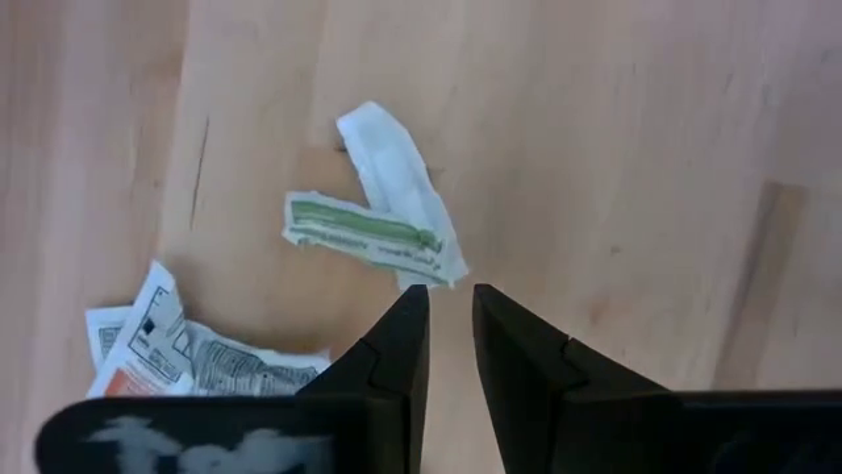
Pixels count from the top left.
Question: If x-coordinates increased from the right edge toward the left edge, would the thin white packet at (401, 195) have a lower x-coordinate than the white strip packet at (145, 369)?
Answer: yes

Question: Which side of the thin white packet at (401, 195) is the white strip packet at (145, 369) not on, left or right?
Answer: right

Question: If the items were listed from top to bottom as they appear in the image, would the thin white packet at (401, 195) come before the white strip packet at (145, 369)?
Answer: yes

